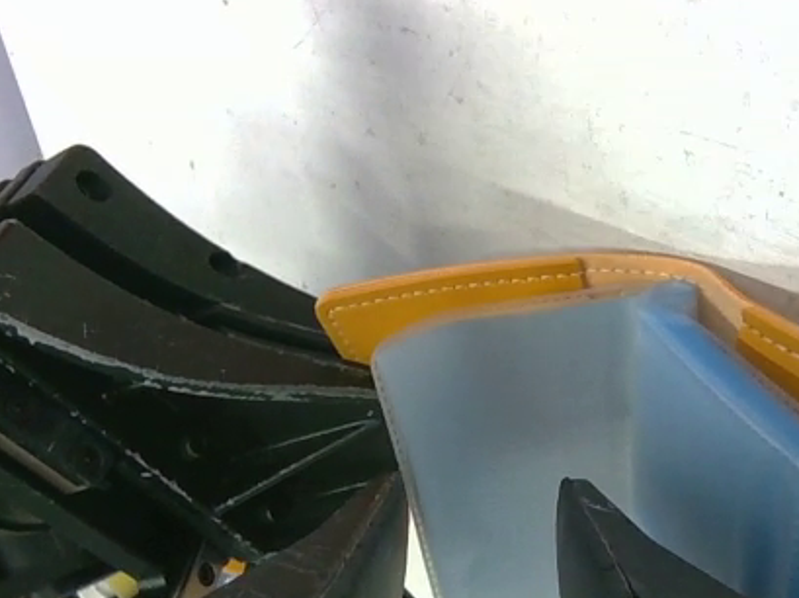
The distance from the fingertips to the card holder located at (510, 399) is 0.02 m.
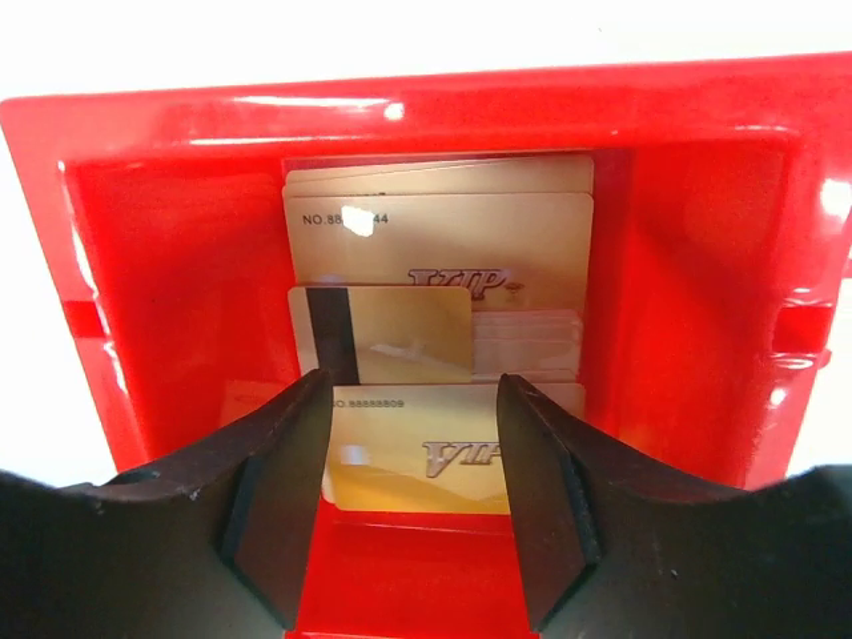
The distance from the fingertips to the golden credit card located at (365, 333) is 0.02 m.
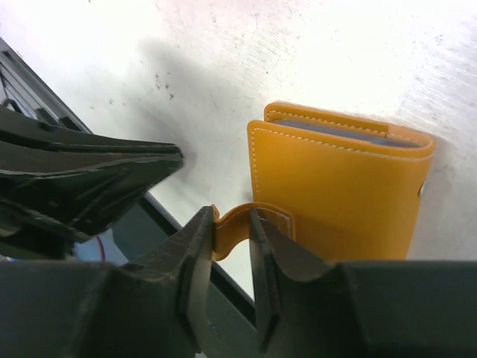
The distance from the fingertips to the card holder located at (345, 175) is 0.06 m.
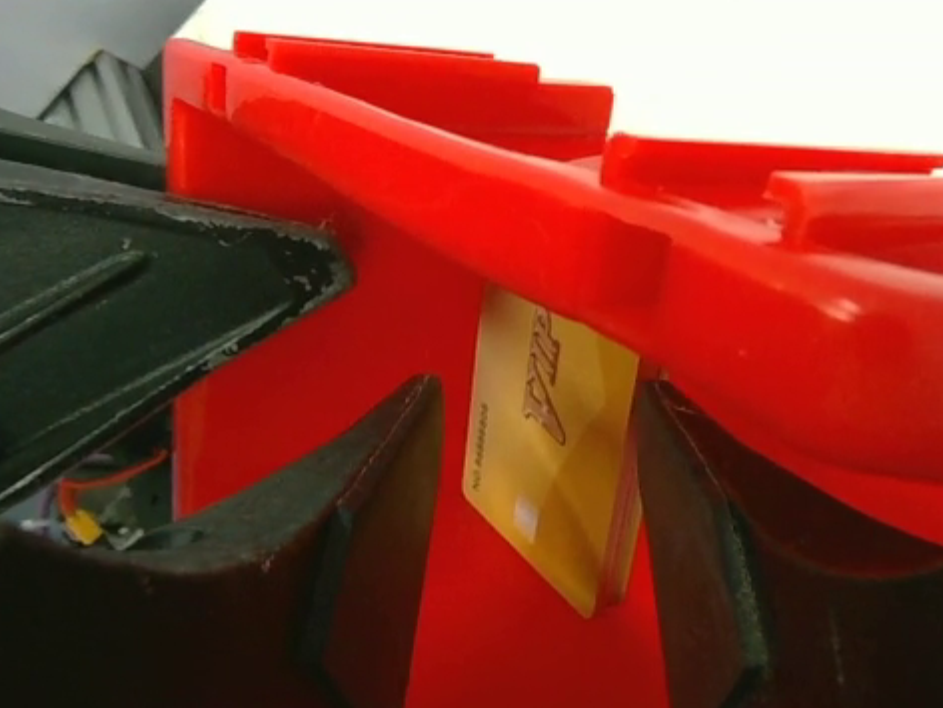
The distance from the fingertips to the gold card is 0.03 m.
